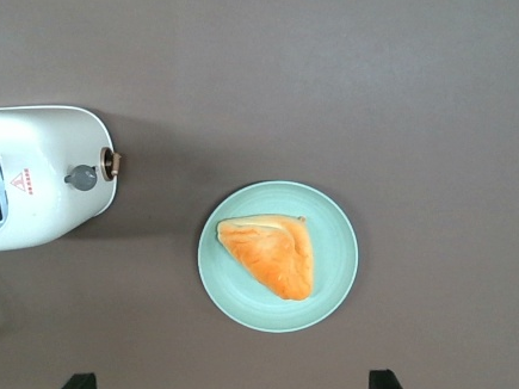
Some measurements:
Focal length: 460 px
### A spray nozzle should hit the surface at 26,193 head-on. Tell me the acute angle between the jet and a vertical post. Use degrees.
3

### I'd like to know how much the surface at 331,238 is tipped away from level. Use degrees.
6

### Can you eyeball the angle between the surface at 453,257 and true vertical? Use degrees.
90

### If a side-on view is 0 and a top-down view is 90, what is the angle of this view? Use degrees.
79

